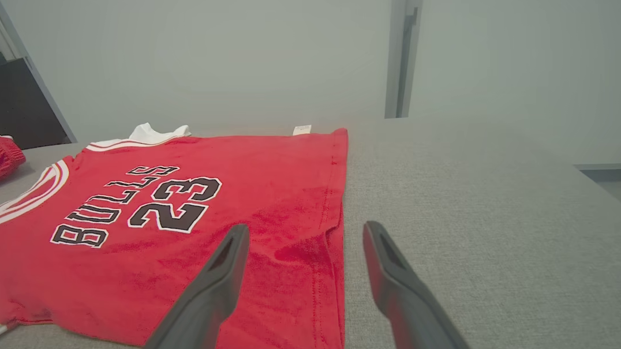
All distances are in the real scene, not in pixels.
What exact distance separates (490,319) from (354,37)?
682 millimetres

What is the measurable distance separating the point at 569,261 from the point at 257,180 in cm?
29.4

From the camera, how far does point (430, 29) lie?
70.8 cm

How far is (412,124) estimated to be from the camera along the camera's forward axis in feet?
1.528

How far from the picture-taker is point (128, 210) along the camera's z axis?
0.974 feet

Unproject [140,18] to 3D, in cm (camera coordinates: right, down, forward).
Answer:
(-41.1, -37.5, 71.0)

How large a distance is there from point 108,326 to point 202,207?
0.432ft

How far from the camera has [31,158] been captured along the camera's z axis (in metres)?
0.474

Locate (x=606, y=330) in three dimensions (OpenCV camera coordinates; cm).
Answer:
(19.7, 10.2, 17.4)

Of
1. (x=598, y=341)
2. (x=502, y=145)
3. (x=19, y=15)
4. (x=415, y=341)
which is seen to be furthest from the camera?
(x=19, y=15)

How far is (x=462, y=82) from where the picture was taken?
0.767 metres

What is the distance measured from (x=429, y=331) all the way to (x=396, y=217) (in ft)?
0.700

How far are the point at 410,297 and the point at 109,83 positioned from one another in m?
0.971

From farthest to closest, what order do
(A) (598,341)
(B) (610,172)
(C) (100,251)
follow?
(B) (610,172) > (C) (100,251) > (A) (598,341)

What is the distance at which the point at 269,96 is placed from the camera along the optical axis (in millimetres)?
795

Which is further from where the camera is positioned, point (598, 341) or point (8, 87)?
point (8, 87)

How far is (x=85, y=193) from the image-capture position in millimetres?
333

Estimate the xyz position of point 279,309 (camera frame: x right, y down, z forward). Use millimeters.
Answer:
(-23, 96, 192)

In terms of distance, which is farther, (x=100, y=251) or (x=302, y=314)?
(x=100, y=251)

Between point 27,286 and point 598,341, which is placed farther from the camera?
point 27,286

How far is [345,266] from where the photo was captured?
22.4 centimetres

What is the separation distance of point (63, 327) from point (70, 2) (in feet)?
2.721

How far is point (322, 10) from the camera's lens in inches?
27.32
